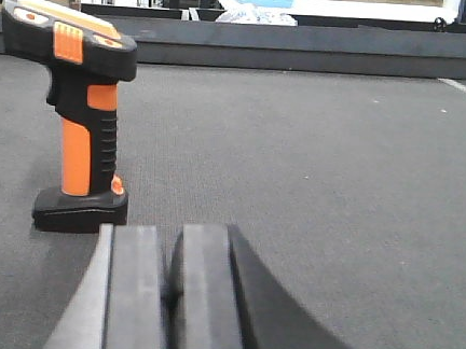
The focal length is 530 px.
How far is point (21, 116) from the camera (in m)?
0.684
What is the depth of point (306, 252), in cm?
42.9
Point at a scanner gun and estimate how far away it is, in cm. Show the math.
Pixel: (74, 120)
Opposite edges: (69, 8), (69, 229)
Span in pixels = 229 - 8 = 221 px
Actual span ≈ 17.7 cm
Depth = focal length * actual span / span in pixels = 530 * 17.7 / 221 = 42.4 cm
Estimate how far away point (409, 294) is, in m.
0.385
